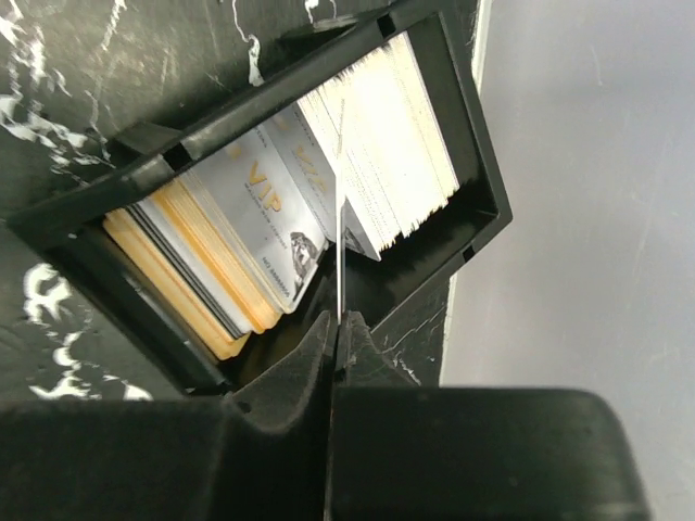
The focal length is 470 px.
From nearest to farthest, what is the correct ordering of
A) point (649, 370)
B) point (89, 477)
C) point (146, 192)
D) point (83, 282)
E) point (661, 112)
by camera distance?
1. point (89, 477)
2. point (146, 192)
3. point (83, 282)
4. point (661, 112)
5. point (649, 370)

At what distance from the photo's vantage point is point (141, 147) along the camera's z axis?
17.6 centimetres

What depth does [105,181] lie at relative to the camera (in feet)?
0.50

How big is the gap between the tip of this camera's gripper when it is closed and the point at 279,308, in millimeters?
88

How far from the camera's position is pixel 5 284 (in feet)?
0.66

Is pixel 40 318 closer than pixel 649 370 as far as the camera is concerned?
Yes

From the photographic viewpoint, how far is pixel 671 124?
24.0 centimetres

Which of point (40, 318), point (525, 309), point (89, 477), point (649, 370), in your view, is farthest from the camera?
point (525, 309)

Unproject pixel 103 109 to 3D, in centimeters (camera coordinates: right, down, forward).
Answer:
(-10.2, -6.4, 20.0)

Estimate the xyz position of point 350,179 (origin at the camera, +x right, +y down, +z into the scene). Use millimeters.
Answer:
(1, -36, 211)

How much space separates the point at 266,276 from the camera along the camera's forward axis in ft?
0.73

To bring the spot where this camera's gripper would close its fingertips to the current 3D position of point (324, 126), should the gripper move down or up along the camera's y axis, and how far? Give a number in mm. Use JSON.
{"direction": "up", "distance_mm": 76}

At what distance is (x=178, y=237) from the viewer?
0.20 m

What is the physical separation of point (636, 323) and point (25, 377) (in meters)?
0.32

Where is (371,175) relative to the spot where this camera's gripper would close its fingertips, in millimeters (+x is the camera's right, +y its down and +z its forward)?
(14, -58, 68)

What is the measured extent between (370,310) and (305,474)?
6.10 inches

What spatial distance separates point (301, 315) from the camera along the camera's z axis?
0.23 m

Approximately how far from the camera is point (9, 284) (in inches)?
7.89

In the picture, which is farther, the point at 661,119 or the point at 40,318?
the point at 661,119

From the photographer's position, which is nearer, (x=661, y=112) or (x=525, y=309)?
(x=661, y=112)

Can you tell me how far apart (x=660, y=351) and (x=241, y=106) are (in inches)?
10.17

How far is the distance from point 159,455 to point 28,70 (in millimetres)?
207

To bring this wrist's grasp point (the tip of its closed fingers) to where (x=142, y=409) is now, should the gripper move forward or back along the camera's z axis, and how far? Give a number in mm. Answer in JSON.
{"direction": "back", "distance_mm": 116}

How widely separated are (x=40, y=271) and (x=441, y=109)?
0.19 metres

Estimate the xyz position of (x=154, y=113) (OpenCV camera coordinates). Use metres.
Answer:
(-0.085, -0.065, 0.211)

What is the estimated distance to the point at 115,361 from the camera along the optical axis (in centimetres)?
23.3

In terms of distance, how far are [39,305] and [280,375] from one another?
0.17m
